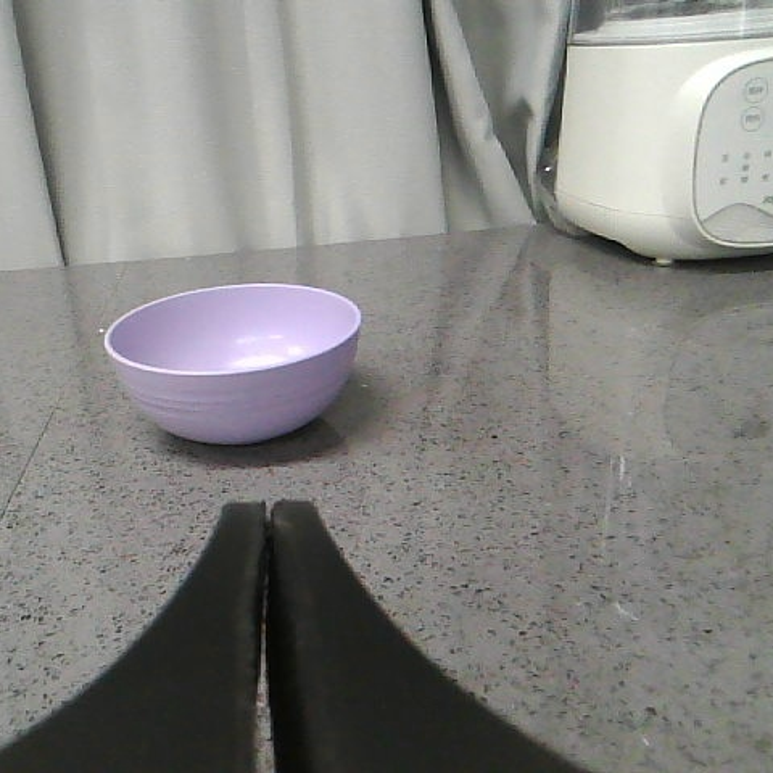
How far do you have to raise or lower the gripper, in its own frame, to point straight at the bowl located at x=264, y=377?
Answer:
6.5cm down
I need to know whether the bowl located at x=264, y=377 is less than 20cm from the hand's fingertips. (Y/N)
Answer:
N
